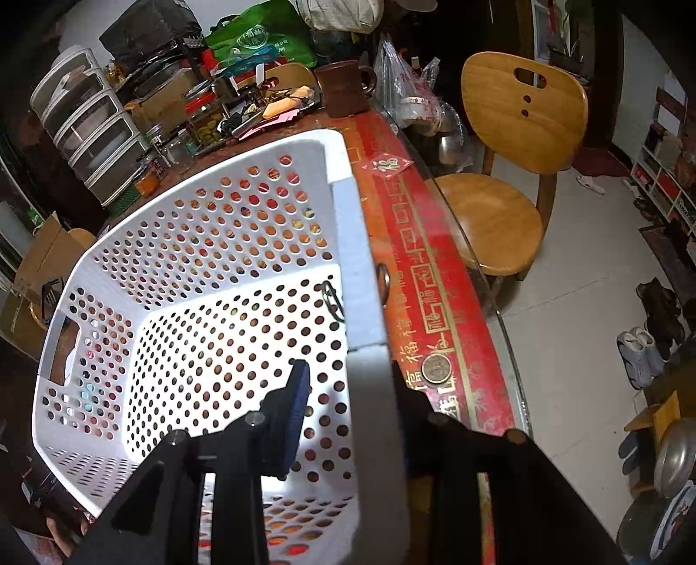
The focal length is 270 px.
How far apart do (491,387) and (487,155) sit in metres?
0.989

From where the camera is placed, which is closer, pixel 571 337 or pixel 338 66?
pixel 338 66

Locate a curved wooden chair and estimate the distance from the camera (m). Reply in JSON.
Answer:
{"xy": [509, 144], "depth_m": 0.660}

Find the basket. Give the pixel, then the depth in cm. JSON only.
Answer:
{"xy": [357, 260], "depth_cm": 8.3}

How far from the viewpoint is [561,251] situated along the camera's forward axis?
3.259 ft

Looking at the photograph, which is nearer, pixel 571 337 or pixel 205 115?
pixel 205 115

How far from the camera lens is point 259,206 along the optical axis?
189 millimetres

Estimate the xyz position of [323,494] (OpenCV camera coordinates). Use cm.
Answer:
(-1.4, 14.1, 15.2)

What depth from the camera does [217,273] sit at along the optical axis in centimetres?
23.5

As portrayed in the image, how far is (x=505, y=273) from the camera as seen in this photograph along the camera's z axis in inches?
24.84

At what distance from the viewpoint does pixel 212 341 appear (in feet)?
0.750

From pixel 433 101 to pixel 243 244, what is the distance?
2.967 feet

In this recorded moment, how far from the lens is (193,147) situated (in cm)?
59.4

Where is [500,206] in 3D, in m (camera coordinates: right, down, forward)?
(0.515, -0.297, 0.730)

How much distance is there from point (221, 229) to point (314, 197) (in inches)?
3.29

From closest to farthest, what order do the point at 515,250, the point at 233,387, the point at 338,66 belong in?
the point at 233,387 < the point at 338,66 < the point at 515,250

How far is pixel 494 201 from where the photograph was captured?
2.451 feet

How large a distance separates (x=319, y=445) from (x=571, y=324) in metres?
1.185

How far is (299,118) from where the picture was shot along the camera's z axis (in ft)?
1.927
